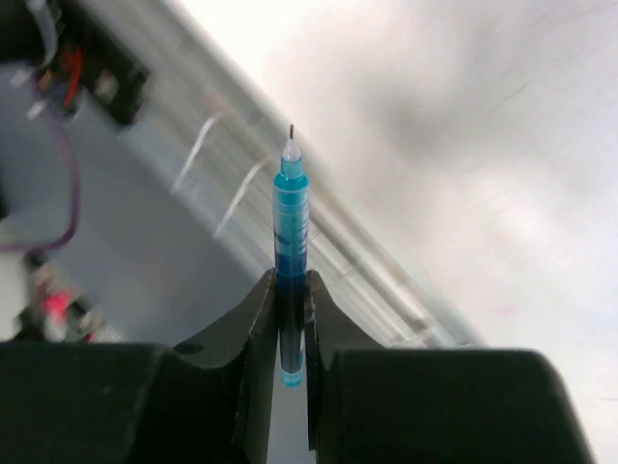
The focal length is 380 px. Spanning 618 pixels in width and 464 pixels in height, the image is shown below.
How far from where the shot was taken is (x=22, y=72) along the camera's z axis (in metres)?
0.372

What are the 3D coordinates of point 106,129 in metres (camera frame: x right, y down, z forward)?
(-0.186, -0.100, 0.345)

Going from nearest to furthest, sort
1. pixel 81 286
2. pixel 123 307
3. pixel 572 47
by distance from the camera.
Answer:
pixel 572 47
pixel 123 307
pixel 81 286

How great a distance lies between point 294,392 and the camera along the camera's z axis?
408 millimetres

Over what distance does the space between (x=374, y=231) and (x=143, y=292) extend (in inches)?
14.23

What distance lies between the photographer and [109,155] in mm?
365

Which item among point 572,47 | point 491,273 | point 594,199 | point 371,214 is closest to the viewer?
point 572,47

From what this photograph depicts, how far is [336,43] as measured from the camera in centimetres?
19.2

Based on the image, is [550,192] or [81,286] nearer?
[550,192]

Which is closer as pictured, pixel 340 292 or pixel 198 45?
pixel 198 45

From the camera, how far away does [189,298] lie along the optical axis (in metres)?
0.427

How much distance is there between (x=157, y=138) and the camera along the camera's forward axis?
0.313 meters

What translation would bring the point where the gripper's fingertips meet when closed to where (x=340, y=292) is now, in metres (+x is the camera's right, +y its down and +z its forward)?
(0.030, 0.025, 0.142)

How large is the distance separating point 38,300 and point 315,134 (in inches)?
29.48

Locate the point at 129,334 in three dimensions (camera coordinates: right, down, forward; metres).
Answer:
(-0.286, 0.154, 0.599)

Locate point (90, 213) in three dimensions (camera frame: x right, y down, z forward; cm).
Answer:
(-26.3, -3.0, 45.1)

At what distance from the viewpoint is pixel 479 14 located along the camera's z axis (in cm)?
15.5

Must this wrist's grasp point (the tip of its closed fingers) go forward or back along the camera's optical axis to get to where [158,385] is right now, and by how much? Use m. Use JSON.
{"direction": "back", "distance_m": 0.112}

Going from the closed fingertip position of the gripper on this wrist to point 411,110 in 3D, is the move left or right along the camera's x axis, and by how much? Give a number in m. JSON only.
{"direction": "right", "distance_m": 0.058}

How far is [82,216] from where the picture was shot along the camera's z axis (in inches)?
18.37

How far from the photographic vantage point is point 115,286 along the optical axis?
0.526 meters

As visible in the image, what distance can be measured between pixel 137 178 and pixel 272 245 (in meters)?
0.157

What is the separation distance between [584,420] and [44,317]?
0.913 meters

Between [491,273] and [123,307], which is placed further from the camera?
[123,307]

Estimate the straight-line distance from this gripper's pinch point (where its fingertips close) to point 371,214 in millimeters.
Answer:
102

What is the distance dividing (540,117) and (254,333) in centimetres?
15.5

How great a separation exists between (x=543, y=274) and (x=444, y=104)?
102 millimetres
